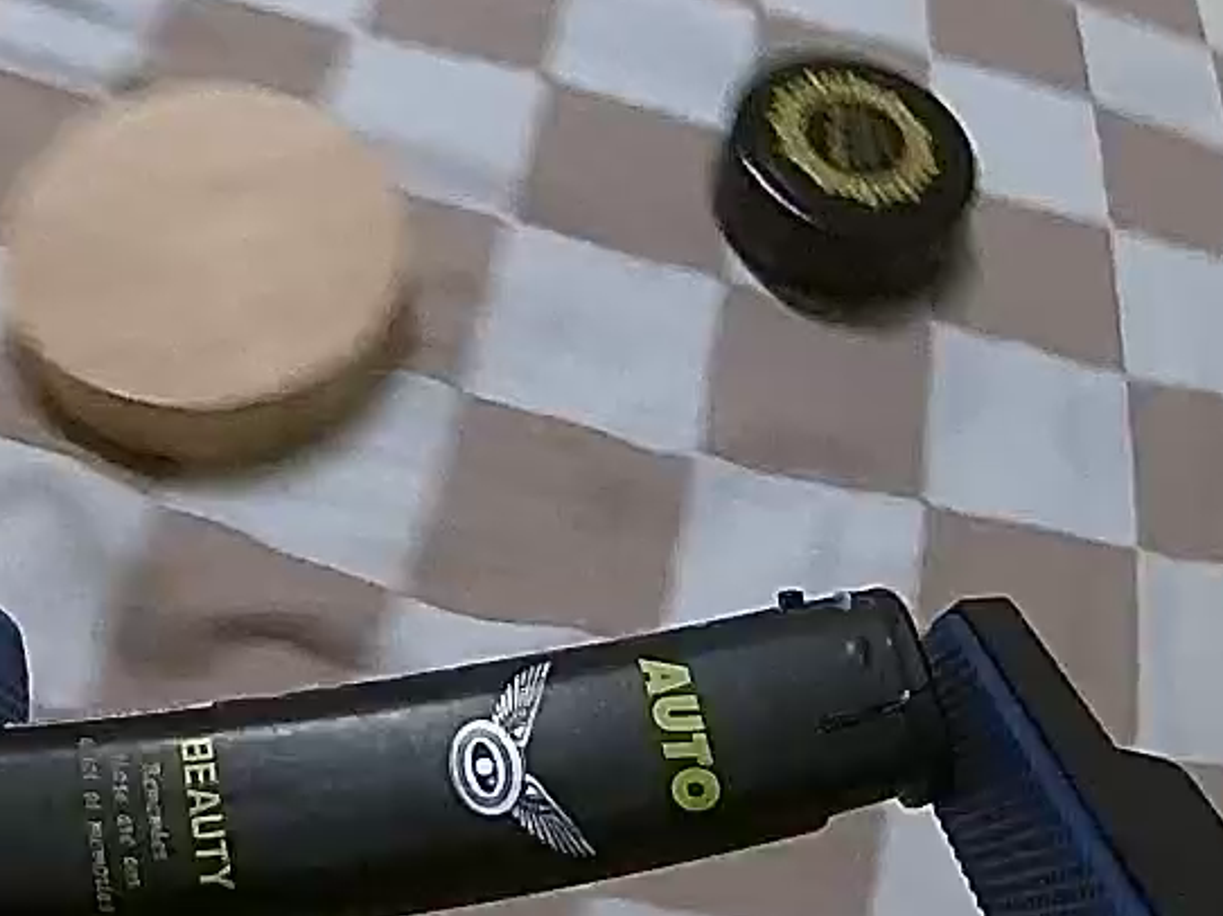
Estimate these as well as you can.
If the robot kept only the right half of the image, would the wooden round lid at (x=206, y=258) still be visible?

no

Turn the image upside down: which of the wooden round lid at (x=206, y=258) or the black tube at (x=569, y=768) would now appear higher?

the black tube

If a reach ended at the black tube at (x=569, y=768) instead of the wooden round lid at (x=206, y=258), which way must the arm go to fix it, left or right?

left

